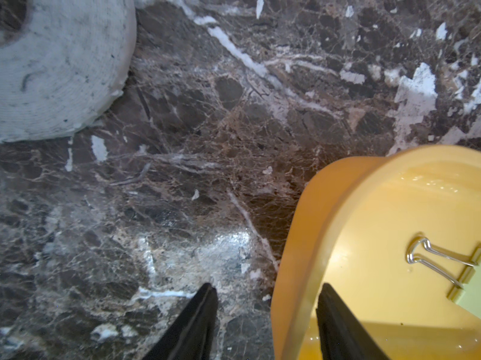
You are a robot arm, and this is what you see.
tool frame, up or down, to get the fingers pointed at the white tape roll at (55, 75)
up

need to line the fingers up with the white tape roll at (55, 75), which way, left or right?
left

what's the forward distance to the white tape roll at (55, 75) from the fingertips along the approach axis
46 mm

